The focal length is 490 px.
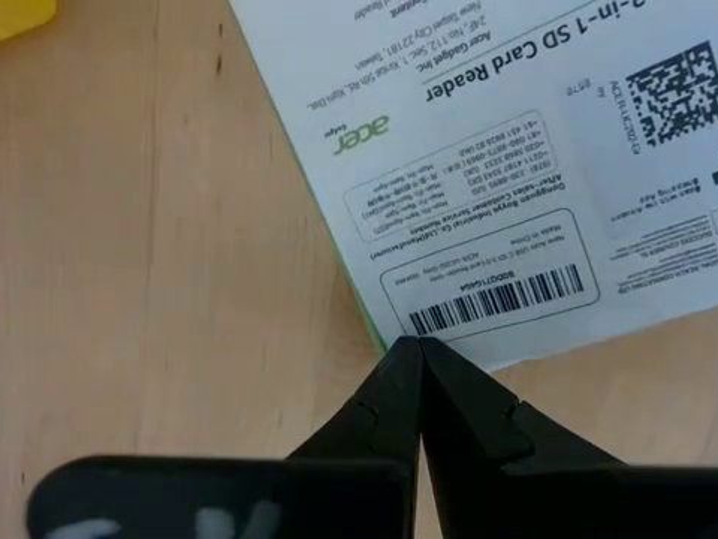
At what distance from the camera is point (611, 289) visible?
10.0cm

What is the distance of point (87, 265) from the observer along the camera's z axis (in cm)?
12.3

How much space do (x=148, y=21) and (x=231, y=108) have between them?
27 millimetres

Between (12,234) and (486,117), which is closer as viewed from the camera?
(486,117)

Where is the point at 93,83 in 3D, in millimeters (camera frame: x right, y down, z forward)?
(-62, -44, 113)

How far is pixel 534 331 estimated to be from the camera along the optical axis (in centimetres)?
10.6

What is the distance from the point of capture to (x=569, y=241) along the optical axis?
0.326ft

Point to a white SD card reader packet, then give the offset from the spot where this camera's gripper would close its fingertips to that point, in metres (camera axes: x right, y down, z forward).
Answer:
[557, 178], offset (0.030, -0.038, -0.012)

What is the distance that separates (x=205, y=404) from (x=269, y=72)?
0.08m

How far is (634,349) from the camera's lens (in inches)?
4.29

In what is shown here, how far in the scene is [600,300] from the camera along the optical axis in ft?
0.33

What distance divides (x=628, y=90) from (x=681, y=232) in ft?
0.10

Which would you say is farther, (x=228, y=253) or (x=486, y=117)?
(x=228, y=253)

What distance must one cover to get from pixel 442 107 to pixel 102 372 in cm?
10.9

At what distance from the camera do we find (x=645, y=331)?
10.6 cm

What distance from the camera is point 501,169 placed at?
99 mm

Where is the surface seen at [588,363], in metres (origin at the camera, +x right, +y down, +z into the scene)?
(0.053, 0.022, 0.111)
